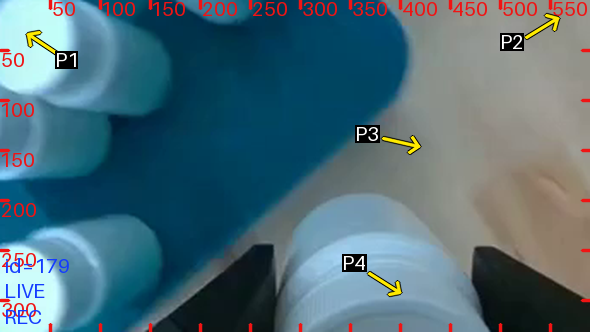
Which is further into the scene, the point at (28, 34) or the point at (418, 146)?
the point at (418, 146)
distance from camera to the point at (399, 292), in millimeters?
71 mm
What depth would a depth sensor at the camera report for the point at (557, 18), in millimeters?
202 mm
